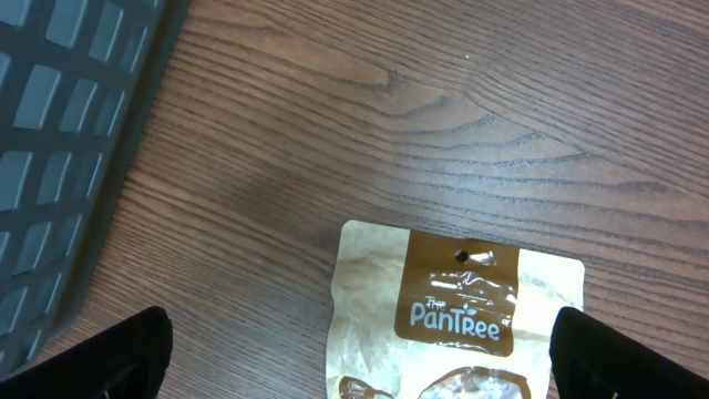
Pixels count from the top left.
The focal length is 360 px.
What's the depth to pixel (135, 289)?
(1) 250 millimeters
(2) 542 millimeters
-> 1
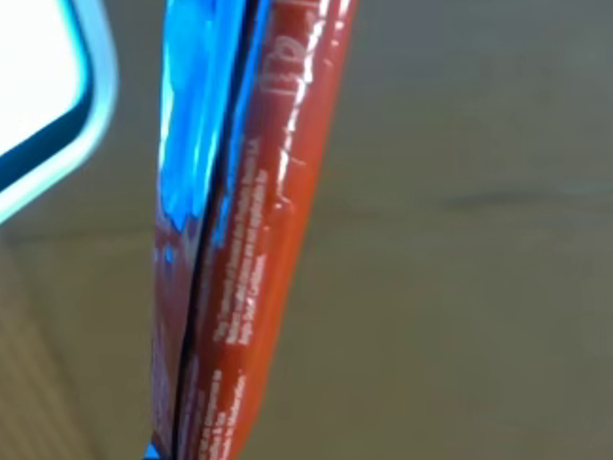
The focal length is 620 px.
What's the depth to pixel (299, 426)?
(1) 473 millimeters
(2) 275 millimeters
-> 2
